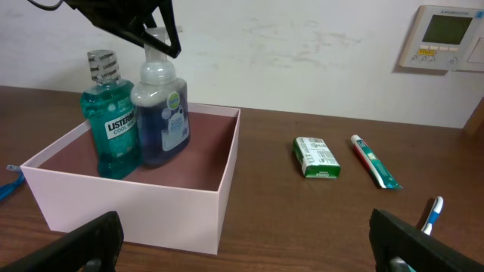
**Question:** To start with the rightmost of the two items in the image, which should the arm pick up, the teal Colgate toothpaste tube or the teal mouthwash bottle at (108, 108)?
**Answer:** the teal Colgate toothpaste tube

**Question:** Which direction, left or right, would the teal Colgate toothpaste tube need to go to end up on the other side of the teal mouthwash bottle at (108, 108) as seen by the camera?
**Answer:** left

